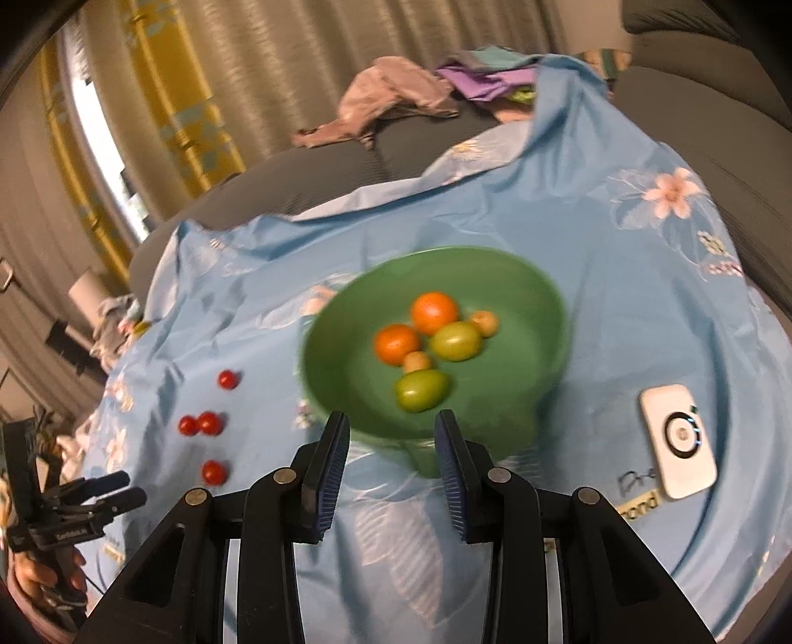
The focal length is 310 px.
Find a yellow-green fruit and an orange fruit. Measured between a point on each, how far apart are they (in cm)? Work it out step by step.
Yellow-green fruit: at (458, 341), depth ~ 26.5 cm
Orange fruit: at (394, 341), depth ~ 28.3 cm
Offset in the image plane ~ 5.6 cm
Depth offset = 28.3 - 26.5 = 1.8 cm
Total distance = sqrt(offset in the image plane**2 + depth offset**2) = sqrt(5.6**2 + 1.8**2) = 5.9 cm
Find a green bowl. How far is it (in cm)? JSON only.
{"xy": [499, 388], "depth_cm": 24.3}
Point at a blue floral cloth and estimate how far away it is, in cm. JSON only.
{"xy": [575, 190], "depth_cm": 44.7}
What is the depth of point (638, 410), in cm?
18.8
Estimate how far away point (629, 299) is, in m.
0.270
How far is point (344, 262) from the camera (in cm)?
47.8
